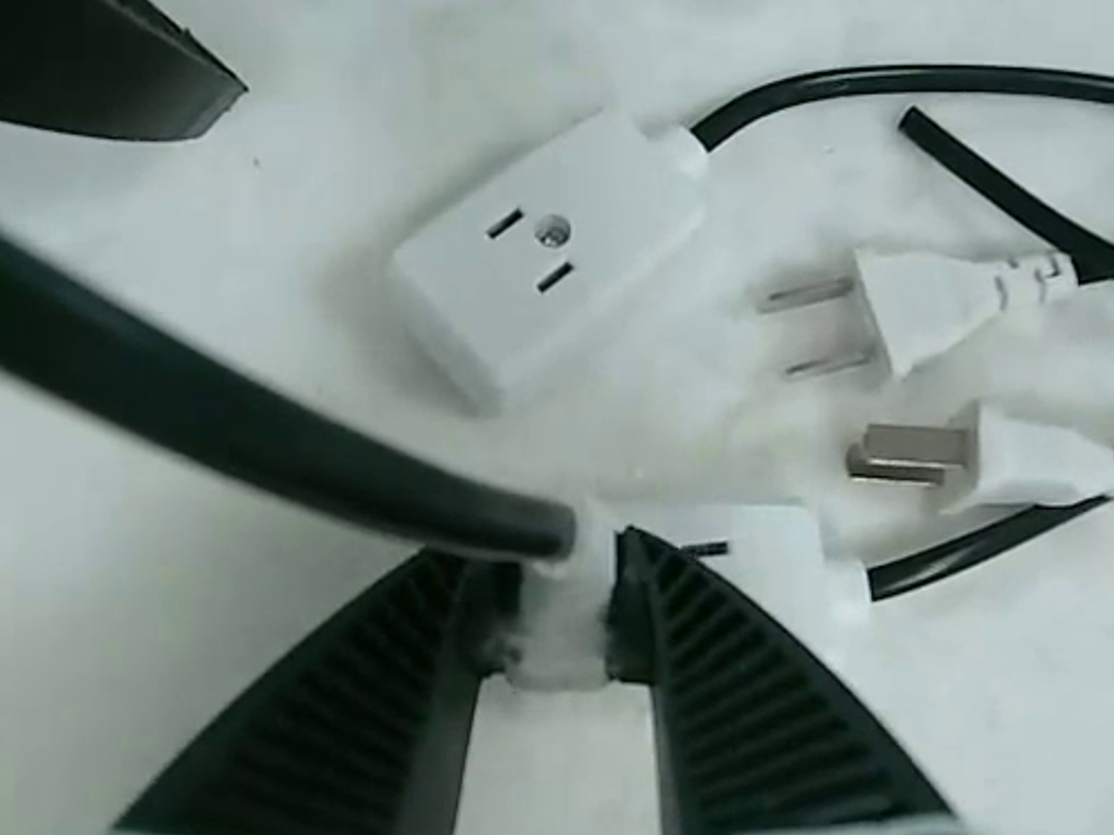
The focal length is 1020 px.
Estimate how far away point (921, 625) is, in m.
0.17
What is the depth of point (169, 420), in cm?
6.3
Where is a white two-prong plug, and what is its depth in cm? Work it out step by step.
Pixel: (996, 456)
Endpoints: (1030, 420), (1033, 503)
Size in the image = √((1033 − 1030)² + (503 − 420)²) = 83 px
Physical size ≈ 1.3 cm
Distance = focal length × physical size / size in the image = 1020 × 1.3 / 83 = 16.0 cm
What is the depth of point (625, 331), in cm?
18.2
